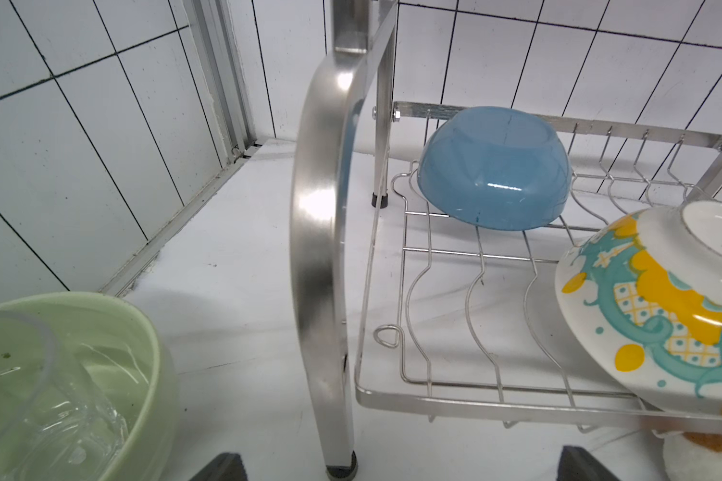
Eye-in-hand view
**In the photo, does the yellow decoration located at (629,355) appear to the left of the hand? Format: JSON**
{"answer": false}

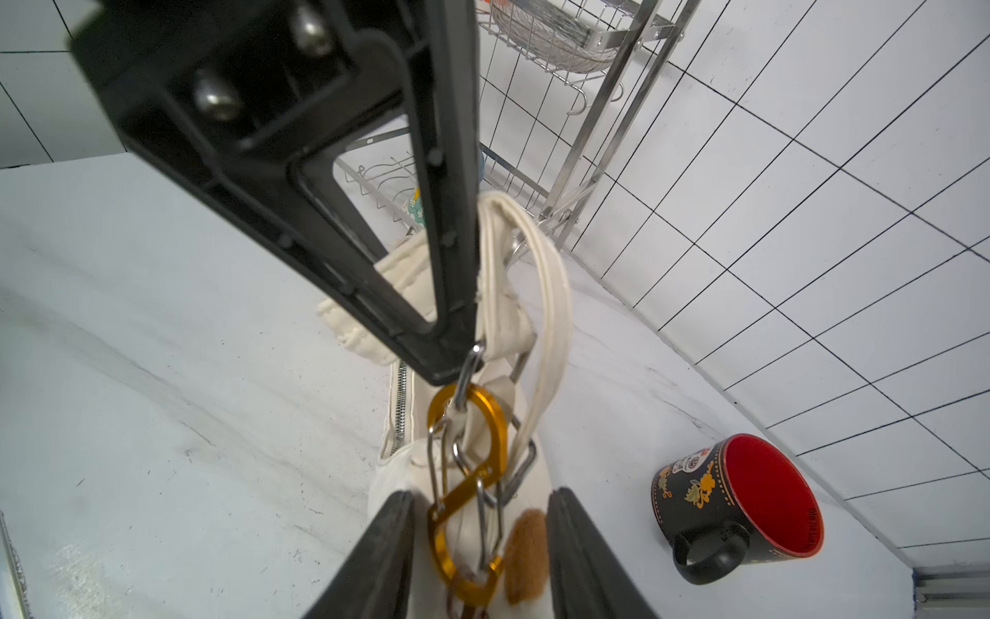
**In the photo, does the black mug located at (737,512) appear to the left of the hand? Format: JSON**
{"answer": false}

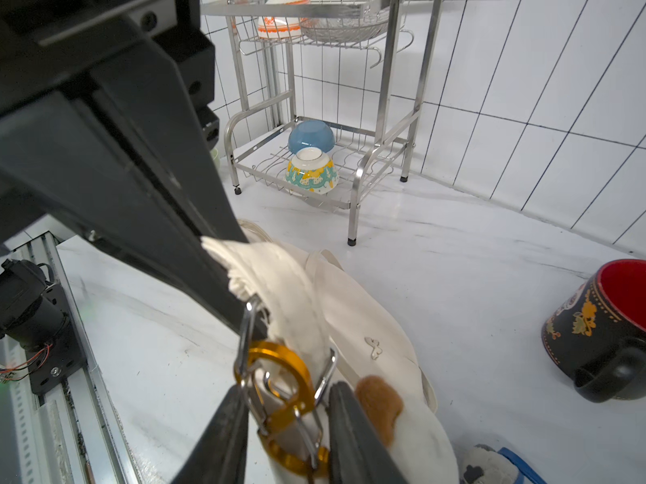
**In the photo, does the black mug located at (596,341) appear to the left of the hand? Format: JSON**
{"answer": false}

